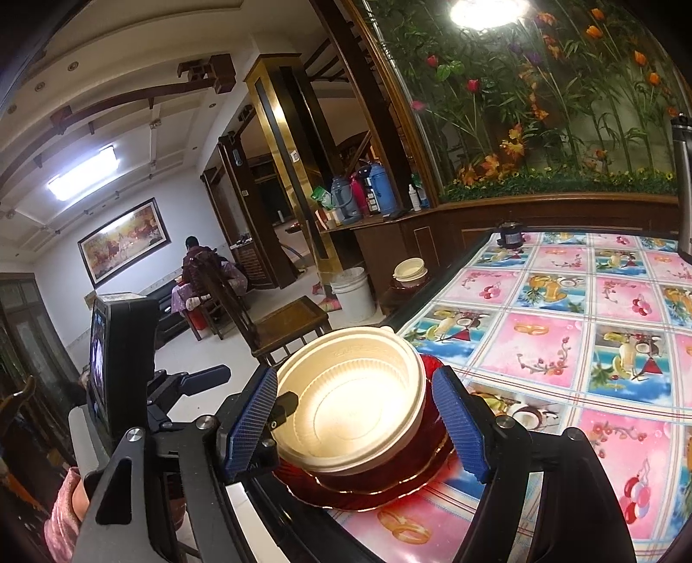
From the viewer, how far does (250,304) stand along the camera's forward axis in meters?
3.786

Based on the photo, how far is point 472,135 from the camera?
115.2cm

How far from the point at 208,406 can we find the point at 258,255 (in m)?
2.662

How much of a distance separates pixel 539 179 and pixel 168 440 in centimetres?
154.4

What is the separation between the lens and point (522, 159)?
1.022 meters

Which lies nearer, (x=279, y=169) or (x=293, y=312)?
(x=293, y=312)

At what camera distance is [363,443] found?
0.195 m

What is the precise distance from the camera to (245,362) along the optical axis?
7.181 ft

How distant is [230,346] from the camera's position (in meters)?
2.605

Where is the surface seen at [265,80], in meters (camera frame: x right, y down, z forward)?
(-0.793, -1.956, 1.699)

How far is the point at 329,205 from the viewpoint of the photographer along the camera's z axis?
1979mm

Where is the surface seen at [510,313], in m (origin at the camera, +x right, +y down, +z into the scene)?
(0.244, 0.024, 0.364)

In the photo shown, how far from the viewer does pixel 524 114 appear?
0.866m

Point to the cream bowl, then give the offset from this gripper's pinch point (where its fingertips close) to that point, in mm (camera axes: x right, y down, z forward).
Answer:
(353, 400), offset (-1, 64, 118)

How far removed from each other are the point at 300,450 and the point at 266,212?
4.022 m

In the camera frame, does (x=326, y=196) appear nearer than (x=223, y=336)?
Yes

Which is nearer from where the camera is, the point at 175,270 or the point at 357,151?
the point at 357,151

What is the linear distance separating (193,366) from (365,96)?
2985mm
